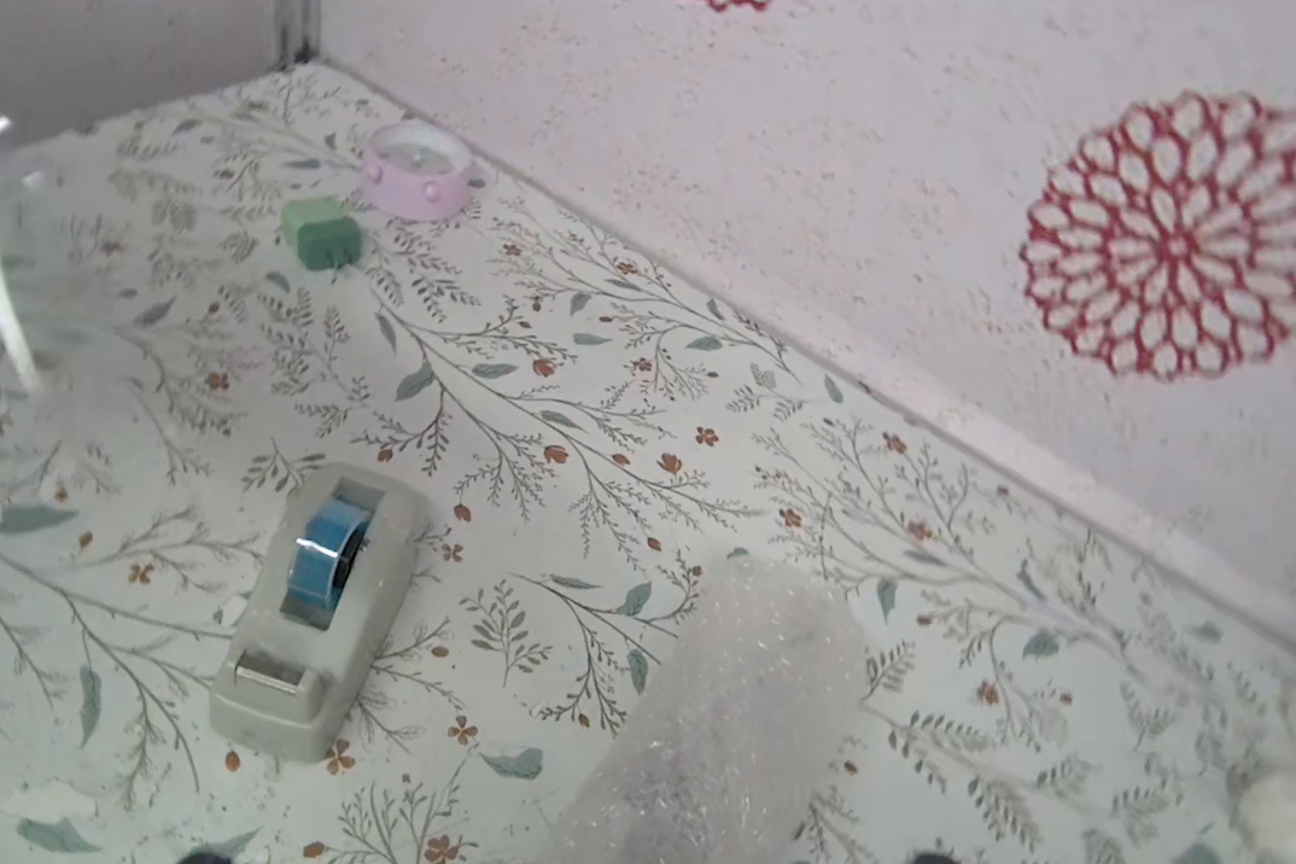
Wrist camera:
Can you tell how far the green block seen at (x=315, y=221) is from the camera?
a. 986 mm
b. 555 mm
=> b
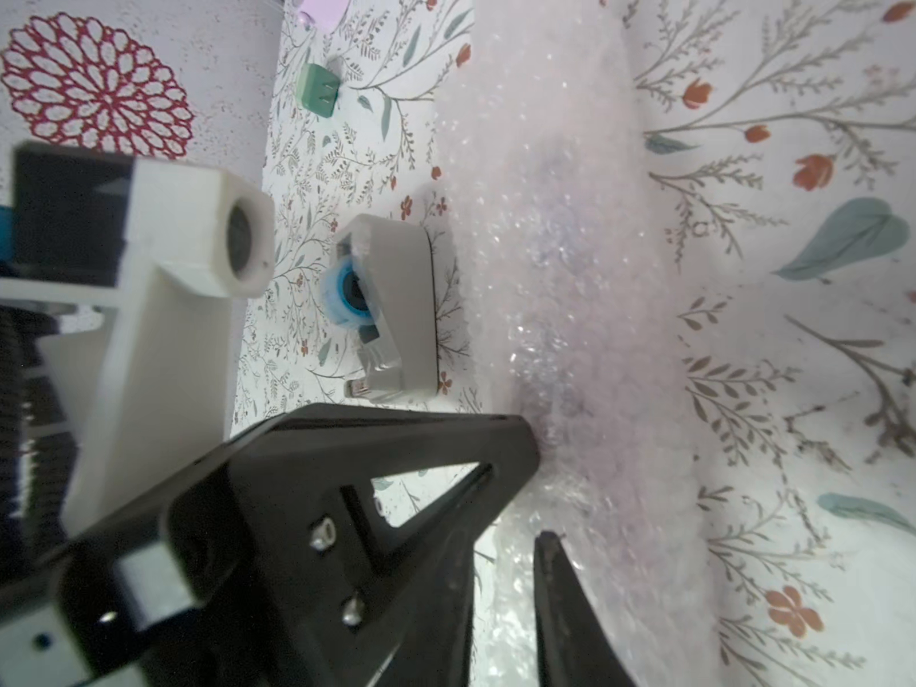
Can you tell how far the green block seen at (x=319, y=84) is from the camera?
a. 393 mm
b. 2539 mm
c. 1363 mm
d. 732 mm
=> a
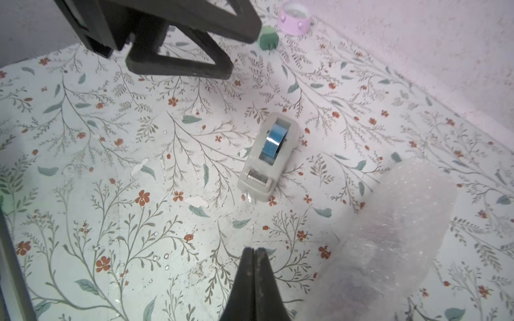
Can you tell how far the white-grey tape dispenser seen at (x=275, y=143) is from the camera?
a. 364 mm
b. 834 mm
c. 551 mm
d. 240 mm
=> d
